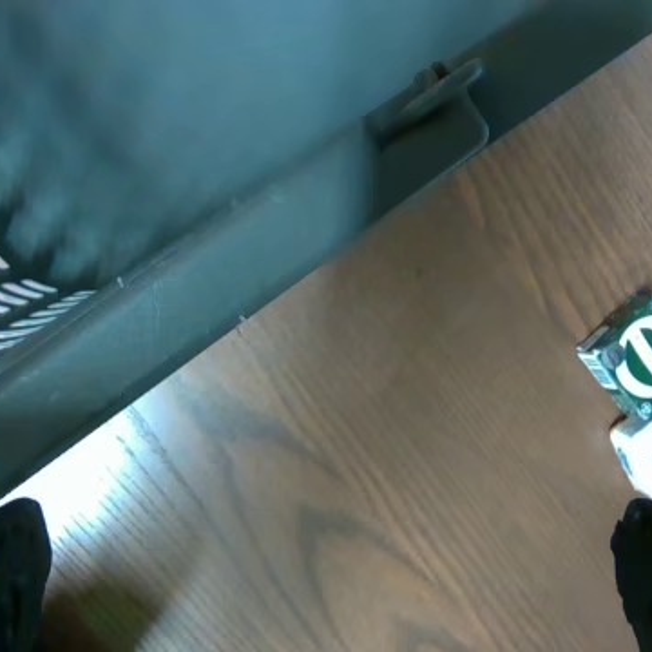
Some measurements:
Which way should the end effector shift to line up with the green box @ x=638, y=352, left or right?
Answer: right
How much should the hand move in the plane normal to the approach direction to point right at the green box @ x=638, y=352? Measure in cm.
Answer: 21.2 cm right, 11.8 cm down
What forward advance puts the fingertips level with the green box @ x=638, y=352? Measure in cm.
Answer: about 28.0 cm
